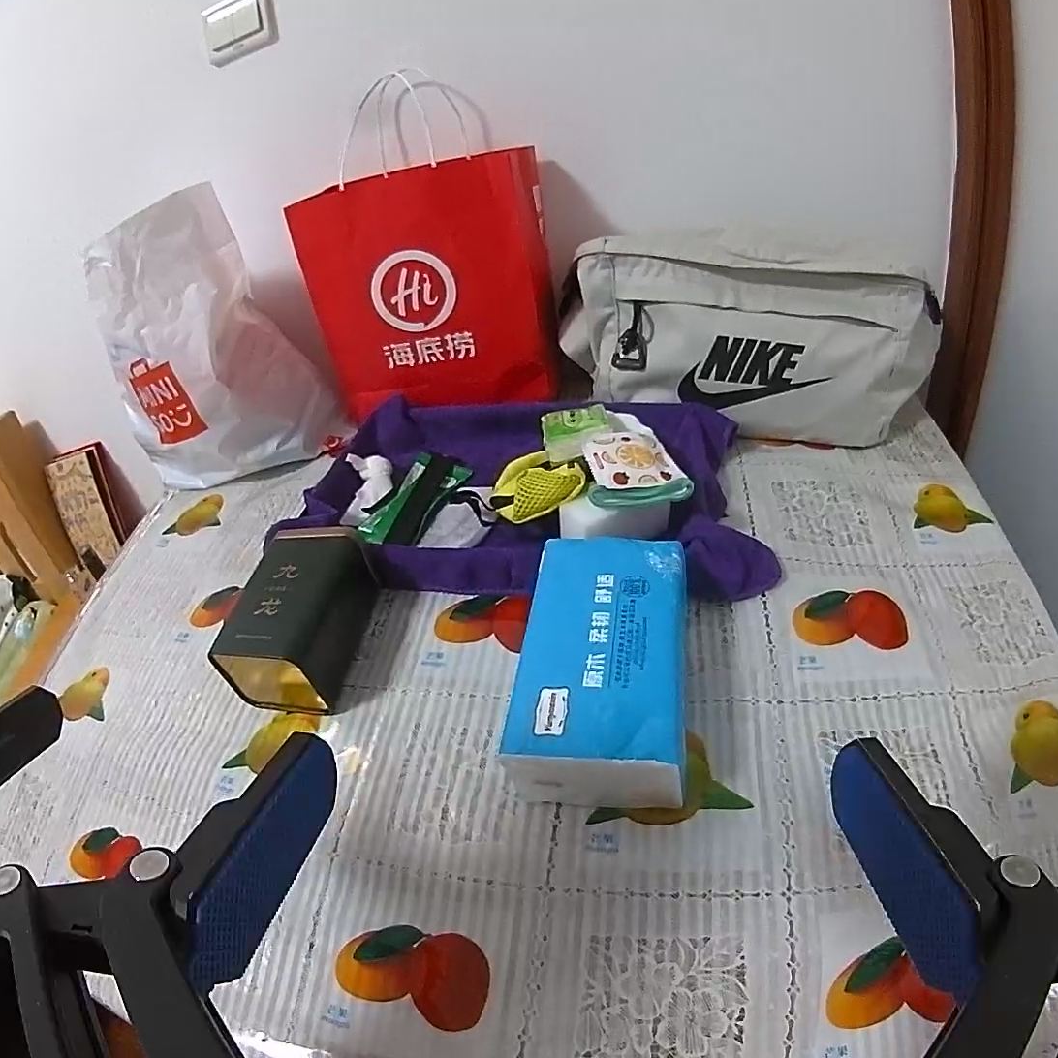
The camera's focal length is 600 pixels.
Could a parallel gripper set to 5 centimeters close around the blue tissue pack?
a) No
b) Yes
a
Can you estimate how far the dark tin at 293,624 is from the blue tissue pack at 603,658?
a) 12.0 centimeters
b) 31.4 centimeters
c) 19.4 centimeters
c
In this image, which is closer: the purple cloth or the dark tin?
a) the purple cloth
b) the dark tin
b
How far is the grey Nike bag at 753,338 located from the red paper bag at 428,290?
a) 30.2 centimeters
b) 13.9 centimeters
a
